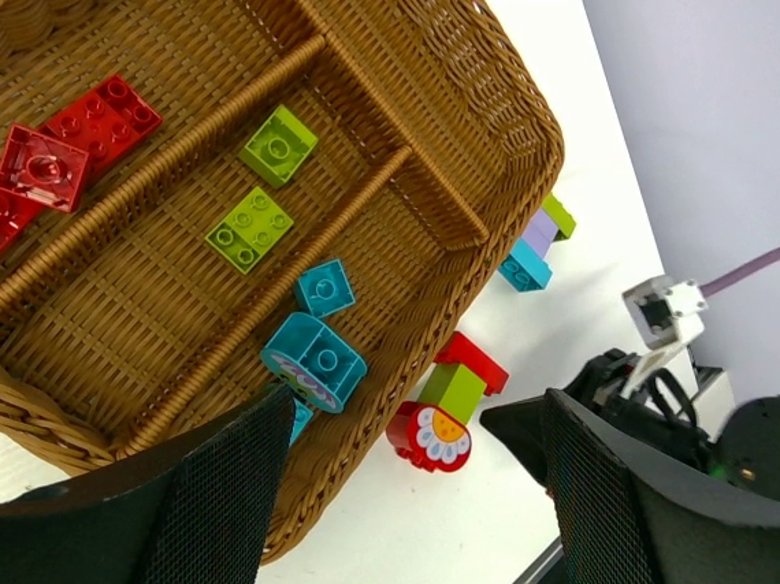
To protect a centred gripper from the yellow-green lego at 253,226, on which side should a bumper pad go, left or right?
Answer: Left.
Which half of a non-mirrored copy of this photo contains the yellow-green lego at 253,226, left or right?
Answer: Left.
